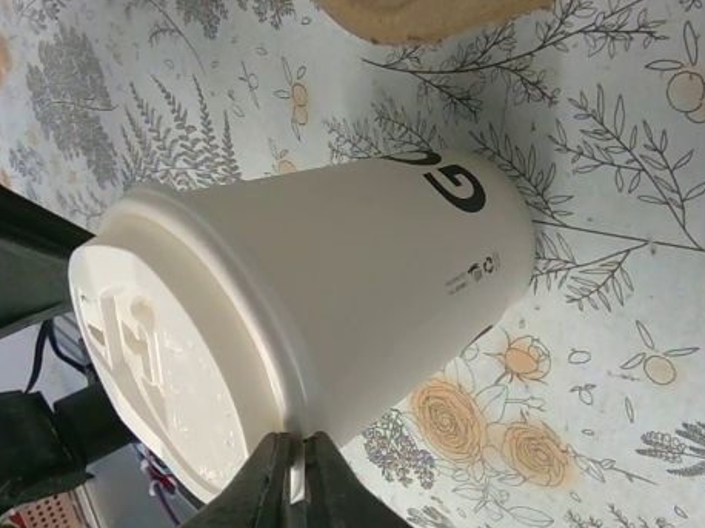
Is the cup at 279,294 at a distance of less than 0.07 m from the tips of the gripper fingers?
yes
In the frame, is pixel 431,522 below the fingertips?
yes
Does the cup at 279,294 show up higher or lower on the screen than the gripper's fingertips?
higher
